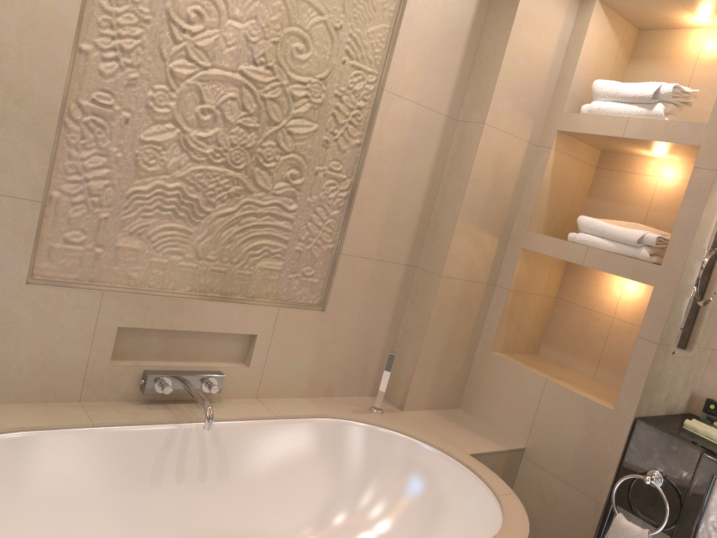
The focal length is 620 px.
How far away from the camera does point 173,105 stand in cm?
190

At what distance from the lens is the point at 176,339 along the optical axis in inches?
83.7

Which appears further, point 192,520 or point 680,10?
point 680,10

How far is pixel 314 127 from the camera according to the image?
2220 millimetres

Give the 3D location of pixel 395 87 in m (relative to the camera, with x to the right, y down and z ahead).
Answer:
(0.14, -0.69, 2.36)

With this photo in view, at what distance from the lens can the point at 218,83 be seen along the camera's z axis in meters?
1.97

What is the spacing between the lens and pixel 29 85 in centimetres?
163

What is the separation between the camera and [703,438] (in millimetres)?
2220

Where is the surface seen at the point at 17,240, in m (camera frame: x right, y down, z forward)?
(-0.94, -0.08, 1.71)

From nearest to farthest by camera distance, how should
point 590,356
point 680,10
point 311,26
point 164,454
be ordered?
point 164,454 → point 311,26 → point 680,10 → point 590,356

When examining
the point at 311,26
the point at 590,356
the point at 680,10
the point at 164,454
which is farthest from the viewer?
the point at 590,356

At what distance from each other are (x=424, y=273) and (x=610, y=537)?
1.20 metres

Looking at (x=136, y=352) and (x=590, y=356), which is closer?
(x=136, y=352)

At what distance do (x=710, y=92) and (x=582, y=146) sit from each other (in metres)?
0.53

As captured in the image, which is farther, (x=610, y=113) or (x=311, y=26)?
(x=610, y=113)

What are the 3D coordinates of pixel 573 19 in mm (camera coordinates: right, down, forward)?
(921, -1067, 2655)

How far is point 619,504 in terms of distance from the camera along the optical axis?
7.47 feet

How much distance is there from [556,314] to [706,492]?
110 cm

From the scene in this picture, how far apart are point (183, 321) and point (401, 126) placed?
1.11 metres

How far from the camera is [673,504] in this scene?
214cm

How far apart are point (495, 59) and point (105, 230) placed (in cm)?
162

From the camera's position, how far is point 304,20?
2092 mm

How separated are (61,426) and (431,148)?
1.68 m
